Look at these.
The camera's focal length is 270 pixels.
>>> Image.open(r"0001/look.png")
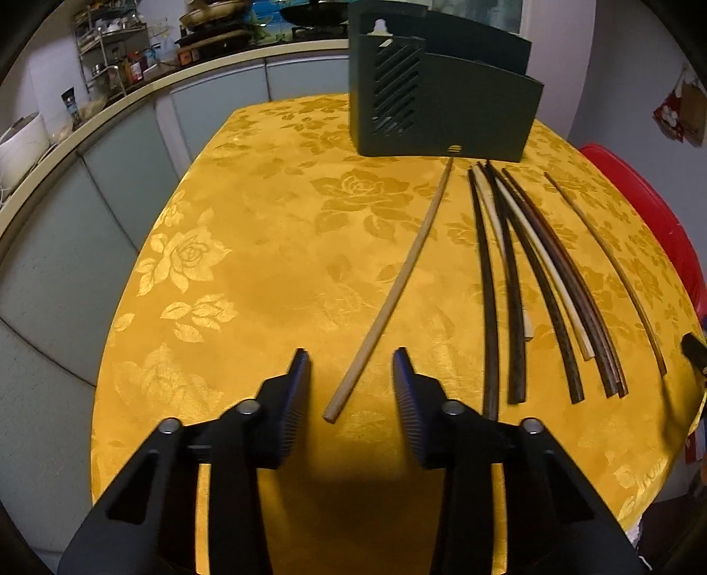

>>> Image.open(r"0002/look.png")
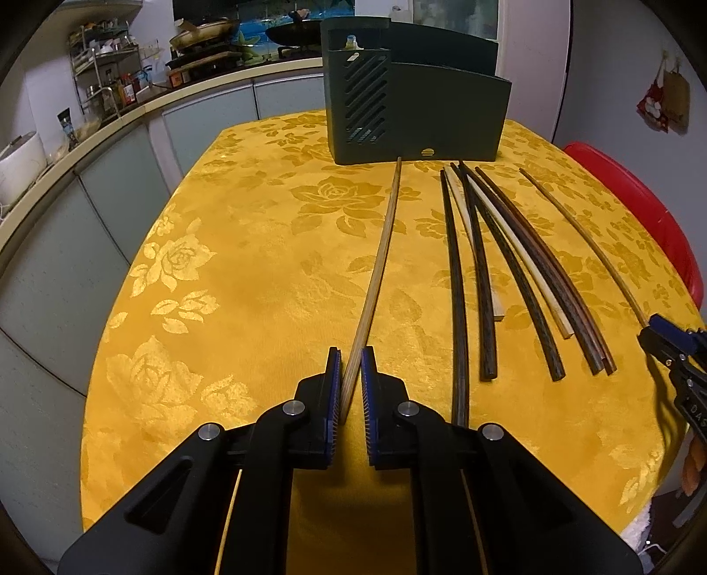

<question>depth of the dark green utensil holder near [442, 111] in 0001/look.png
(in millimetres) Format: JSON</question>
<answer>{"value_mm": 212}</answer>
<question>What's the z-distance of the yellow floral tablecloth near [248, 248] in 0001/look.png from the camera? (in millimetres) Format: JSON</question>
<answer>{"value_mm": 176}</answer>
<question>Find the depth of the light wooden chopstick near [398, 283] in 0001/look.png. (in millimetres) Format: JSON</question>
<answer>{"value_mm": 156}</answer>
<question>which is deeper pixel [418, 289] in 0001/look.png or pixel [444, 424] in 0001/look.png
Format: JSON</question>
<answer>{"value": "pixel [418, 289] in 0001/look.png"}</answer>
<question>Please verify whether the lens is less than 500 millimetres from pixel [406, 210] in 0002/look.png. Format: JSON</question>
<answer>{"value": true}</answer>
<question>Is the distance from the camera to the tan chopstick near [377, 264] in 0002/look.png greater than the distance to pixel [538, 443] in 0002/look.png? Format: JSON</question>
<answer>{"value": true}</answer>
